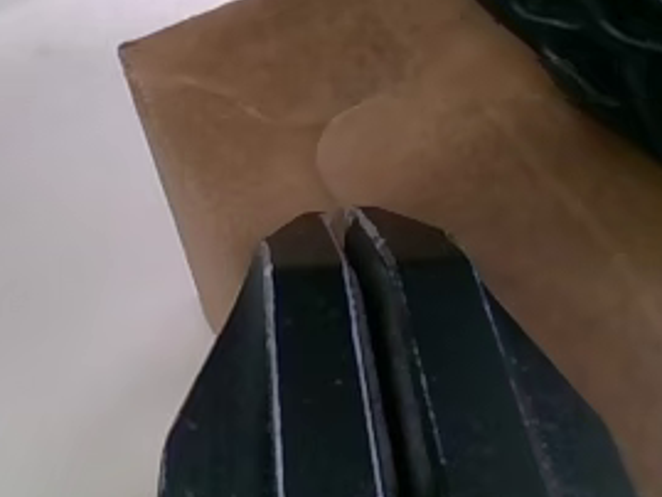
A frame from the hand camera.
<question>Measure the surface at (360, 463) to the surface at (367, 89), straight line. (Unit: centimetres) Reply in plain English.</question>
<answer>They're about 6.4 centimeters apart.</answer>
<question>Roughly how far is the surface at (409, 412) from the surface at (525, 94) in the actual scene (centimetres)? Reply in plain English.</question>
<answer>The distance is about 5.6 centimeters.</answer>
<question>What's the depth of the surface at (525, 94) in this frame (centimetres)? Reply in plain English.</question>
<answer>Roughly 11.3 centimeters.</answer>
<question>Estimate how far from the lens the surface at (350, 30) is. (Unit: centimetres) Reply in plain English.</question>
<answer>It's about 12.2 centimeters away.</answer>
<question>Taking depth into account, what's the distance between the surface at (417, 274) and the surface at (350, 30) (centimetres)? Reply in plain English.</question>
<answer>About 4.6 centimeters, straight-line.</answer>
